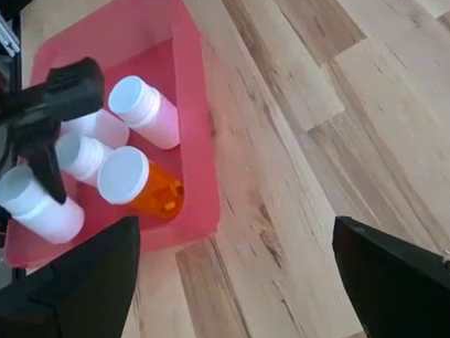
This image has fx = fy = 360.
Operator: Is a rightward sweep from the image centre the one that risks meeting the white bottle near (x=139, y=105)? Format: JSON
Robot: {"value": "no"}
Operator: Should a rope on the white bottle near (x=139, y=105) be pulled leftwards to centre it in the frame? Format: JSON
Robot: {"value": "no"}
